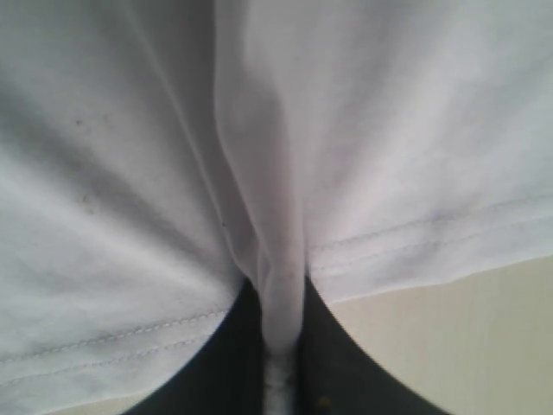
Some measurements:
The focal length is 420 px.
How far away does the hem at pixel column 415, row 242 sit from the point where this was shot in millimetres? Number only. 131
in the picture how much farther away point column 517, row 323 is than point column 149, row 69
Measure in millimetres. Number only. 53
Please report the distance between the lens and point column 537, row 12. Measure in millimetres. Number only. 103
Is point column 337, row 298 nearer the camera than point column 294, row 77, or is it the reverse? point column 294, row 77
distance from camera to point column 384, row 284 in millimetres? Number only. 133
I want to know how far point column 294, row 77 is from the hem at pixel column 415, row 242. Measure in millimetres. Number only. 66
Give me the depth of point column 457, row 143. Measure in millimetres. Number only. 119
